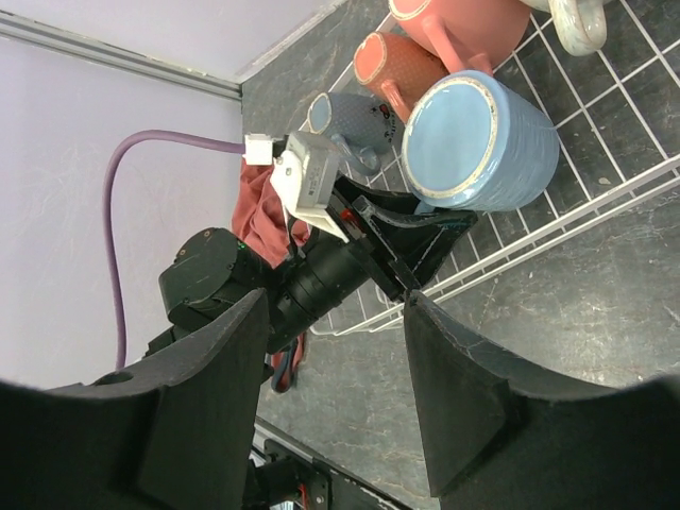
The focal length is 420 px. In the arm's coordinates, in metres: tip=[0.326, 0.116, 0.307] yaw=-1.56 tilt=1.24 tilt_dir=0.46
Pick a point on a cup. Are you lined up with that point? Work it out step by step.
Cup: at (362, 124)
Spot straight below the gripper: (625, 305)
Offset right in the picture ≈ -0.196 m
Offset up in the picture ≈ 0.194 m
Picture right, in the arm's axes = (cos(yaw), sin(yaw)) = (cos(-1.56), sin(-1.56)) = (0.011, -1.000)
Picture up, in the arm's axes = (-sin(yaw), cos(yaw)) = (1.000, 0.011)
Move = offset right * picture right + offset up * picture up = -0.196 * (0.011, -1.000) + 0.194 * (1.000, 0.011) = (0.192, 0.198) m
Target = tip + move = (0.326, 0.116) + (0.192, 0.198) = (0.518, 0.314) m
Distance to move = sqrt(0.192^2 + 0.198^2) = 0.276 m
Lined up (within 0.02 m)? 0.276 >= 0.02, so no
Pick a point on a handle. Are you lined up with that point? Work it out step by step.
Handle: at (579, 20)
Spot straight below the gripper: (625, 305)
Offset right in the picture ≈ 0.024 m (as if seen from straight overhead; perspective puts the point's pixel left of the landing spot)
Offset up in the picture ≈ 0.185 m
Picture right, in the arm's axes = (cos(yaw), sin(yaw)) = (cos(-1.56), sin(-1.56)) = (0.011, -1.000)
Picture up, in the arm's axes = (-sin(yaw), cos(yaw)) = (1.000, 0.011)
Move = offset right * picture right + offset up * picture up = 0.024 * (0.011, -1.000) + 0.185 * (1.000, 0.011) = (0.185, -0.022) m
Target = tip + move = (0.326, 0.116) + (0.185, -0.022) = (0.511, 0.094) m
Distance to move = sqrt(0.185^2 + (-0.022)^2) = 0.186 m
Lined up (within 0.02 m)? 0.186 >= 0.02, so no
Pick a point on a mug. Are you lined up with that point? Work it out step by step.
Mug: at (480, 151)
Spot straight below the gripper: (625, 305)
Offset right in the picture ≈ -0.038 m
Offset up in the picture ≈ 0.107 m
Picture right, in the arm's axes = (cos(yaw), sin(yaw)) = (cos(-1.56), sin(-1.56)) = (0.011, -1.000)
Picture up, in the arm's axes = (-sin(yaw), cos(yaw)) = (1.000, 0.011)
Move = offset right * picture right + offset up * picture up = -0.038 * (0.011, -1.000) + 0.107 * (1.000, 0.011) = (0.107, 0.039) m
Target = tip + move = (0.326, 0.116) + (0.107, 0.039) = (0.433, 0.155) m
Distance to move = sqrt(0.107^2 + 0.039^2) = 0.114 m
Lined up (within 0.02 m)? 0.114 >= 0.02, so no
